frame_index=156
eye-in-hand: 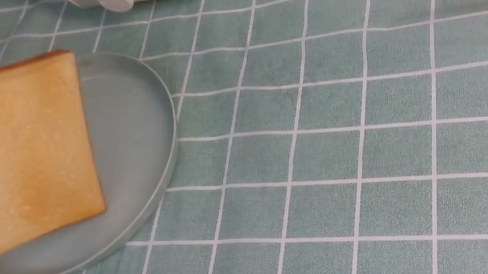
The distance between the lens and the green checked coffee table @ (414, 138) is 0.397 meters.
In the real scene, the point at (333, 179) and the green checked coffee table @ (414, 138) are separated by 0.062 meters, point to point.
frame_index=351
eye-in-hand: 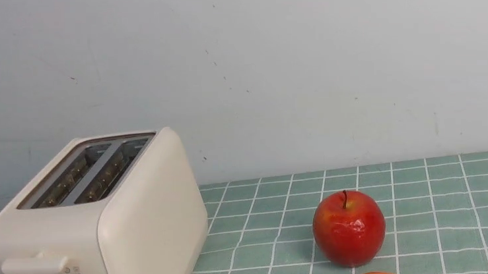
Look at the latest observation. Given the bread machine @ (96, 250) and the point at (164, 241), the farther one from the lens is the point at (164, 241).
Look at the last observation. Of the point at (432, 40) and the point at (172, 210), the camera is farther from the point at (432, 40).
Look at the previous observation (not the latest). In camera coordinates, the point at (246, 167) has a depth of 0.435 meters.
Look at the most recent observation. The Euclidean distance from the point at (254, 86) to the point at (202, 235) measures 0.222 meters.
